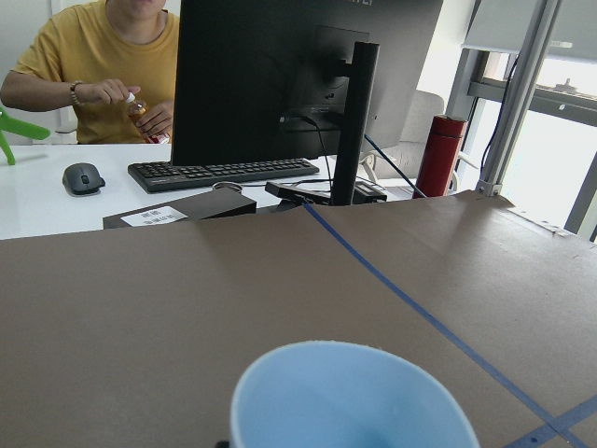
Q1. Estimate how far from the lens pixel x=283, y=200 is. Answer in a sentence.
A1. Measured from the camera, pixel x=283, y=200 is 80.9 cm away.

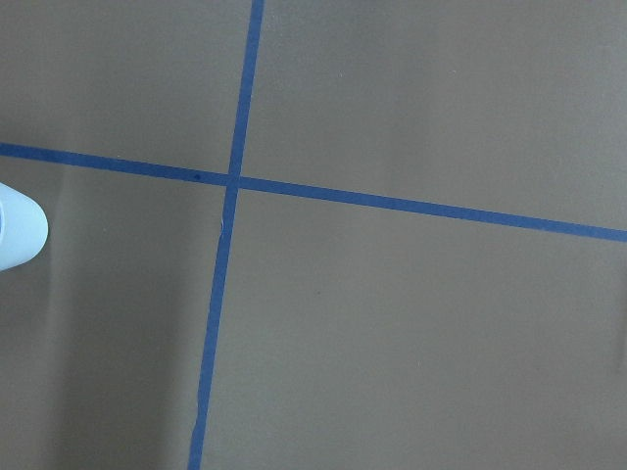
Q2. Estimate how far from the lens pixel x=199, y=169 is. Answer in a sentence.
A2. Measured from the camera, pixel x=199, y=169 is 37.6 cm away.

